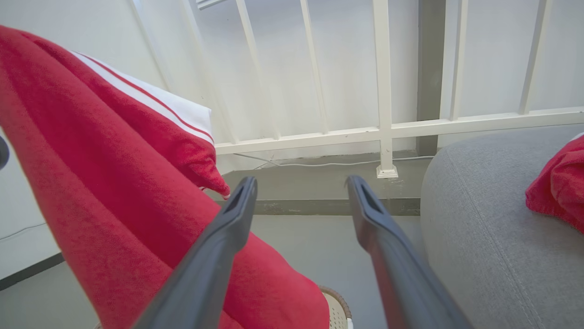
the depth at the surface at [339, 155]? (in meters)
Roughly 1.046m.

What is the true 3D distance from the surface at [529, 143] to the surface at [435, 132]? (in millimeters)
Roughly 363mm.

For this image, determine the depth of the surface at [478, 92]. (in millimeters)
Roughly 789mm.

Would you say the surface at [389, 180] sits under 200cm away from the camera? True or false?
True.

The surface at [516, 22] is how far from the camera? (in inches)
Roughly 25.8in.

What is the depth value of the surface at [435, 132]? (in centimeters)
Roughly 70.7cm.

